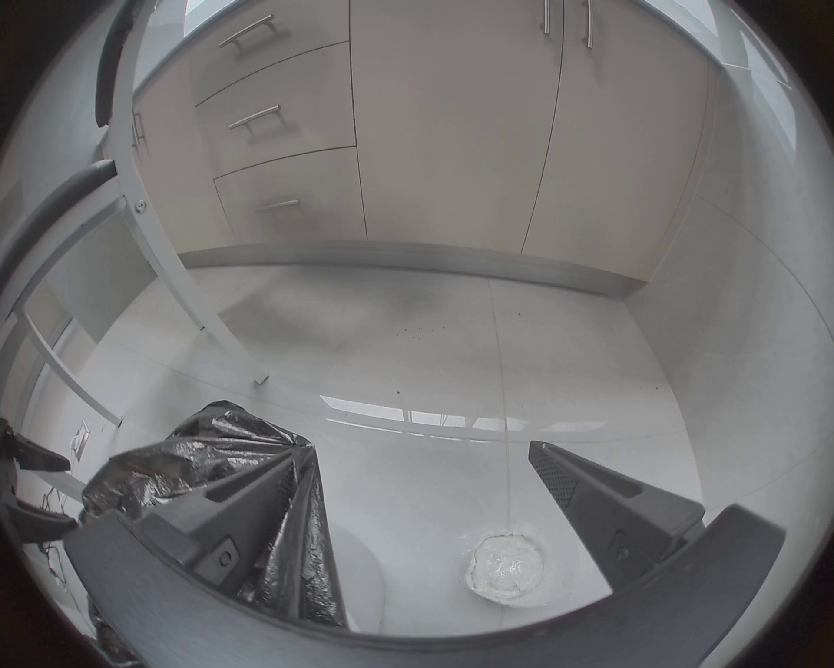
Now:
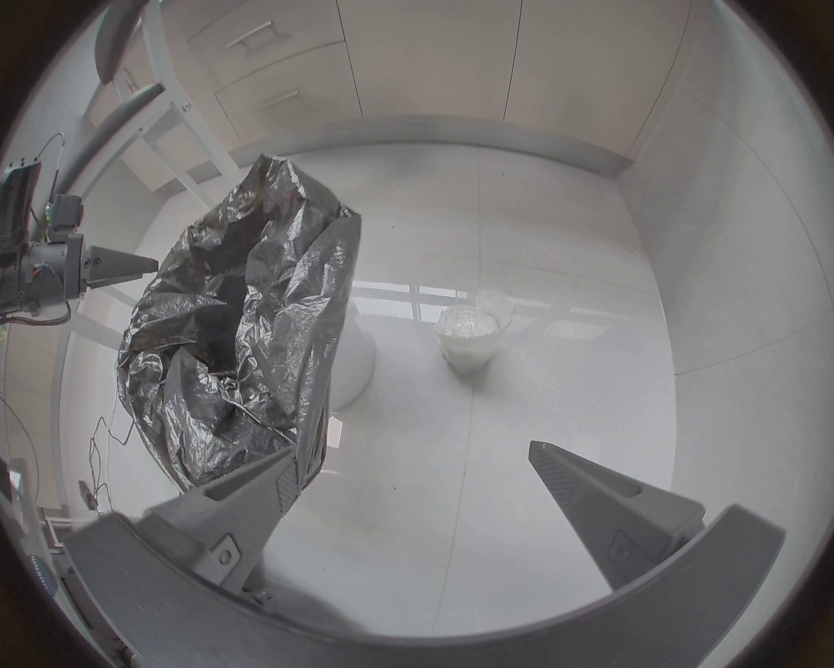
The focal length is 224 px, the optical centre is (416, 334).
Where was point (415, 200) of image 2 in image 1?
[425, 352]
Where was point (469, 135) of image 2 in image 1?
[481, 265]
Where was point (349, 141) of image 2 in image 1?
[351, 261]
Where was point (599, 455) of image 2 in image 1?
out of view
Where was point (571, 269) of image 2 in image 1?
[605, 433]
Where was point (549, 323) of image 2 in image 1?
hidden
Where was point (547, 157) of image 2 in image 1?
[559, 285]
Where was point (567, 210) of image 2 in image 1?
[591, 352]
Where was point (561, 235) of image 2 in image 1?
[591, 389]
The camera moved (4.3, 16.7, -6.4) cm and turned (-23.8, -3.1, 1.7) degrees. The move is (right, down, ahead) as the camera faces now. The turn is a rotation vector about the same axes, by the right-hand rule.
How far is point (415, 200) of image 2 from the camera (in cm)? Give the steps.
Match in image 1: (425, 352)
Lens distortion: too large to triangulate
Depth ≈ 48.1 cm
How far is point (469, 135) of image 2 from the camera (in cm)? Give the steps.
Match in image 1: (481, 265)
Lens distortion: too large to triangulate
Depth ≈ 52.0 cm
